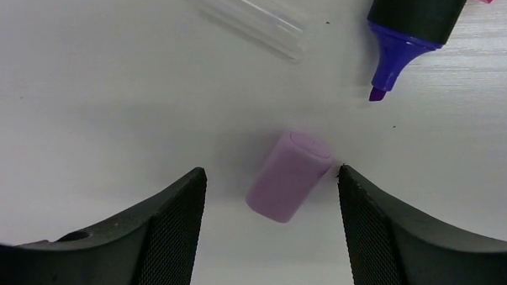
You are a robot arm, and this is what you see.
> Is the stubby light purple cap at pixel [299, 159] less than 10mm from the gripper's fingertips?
no
